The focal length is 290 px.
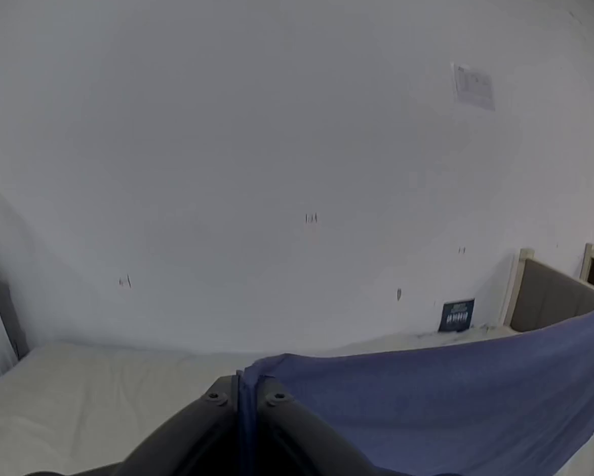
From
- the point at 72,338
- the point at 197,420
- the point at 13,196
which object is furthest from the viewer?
the point at 72,338

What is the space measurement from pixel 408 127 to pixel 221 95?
61.4cm

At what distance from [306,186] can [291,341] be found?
541 millimetres

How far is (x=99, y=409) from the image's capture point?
1.836ft

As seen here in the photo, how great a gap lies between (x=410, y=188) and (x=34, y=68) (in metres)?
1.454

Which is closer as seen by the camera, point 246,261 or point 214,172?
point 214,172

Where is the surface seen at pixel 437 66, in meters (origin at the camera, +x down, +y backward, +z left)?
(-0.613, -0.854, -0.527)

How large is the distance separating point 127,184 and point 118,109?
256 mm

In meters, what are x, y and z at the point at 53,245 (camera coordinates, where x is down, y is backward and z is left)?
(0.014, -0.794, 0.884)

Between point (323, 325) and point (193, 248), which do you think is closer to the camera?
point (193, 248)

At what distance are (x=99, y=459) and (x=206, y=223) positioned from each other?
2.404 ft

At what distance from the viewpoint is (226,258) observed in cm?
89.6

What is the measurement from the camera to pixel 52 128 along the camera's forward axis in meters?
0.708

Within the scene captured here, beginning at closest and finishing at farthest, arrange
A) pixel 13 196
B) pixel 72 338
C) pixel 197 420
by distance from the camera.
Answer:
pixel 197 420 < pixel 13 196 < pixel 72 338

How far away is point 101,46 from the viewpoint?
2.228 ft

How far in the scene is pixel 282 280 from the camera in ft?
3.070

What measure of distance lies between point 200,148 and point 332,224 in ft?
1.559

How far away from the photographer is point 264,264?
917 mm

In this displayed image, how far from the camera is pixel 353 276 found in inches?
38.23

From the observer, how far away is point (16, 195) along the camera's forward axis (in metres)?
0.727

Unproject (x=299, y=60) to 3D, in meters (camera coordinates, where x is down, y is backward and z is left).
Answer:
(-0.554, -0.797, -0.027)

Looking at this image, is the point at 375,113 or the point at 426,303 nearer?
the point at 375,113

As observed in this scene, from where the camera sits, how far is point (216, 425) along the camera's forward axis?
70 millimetres
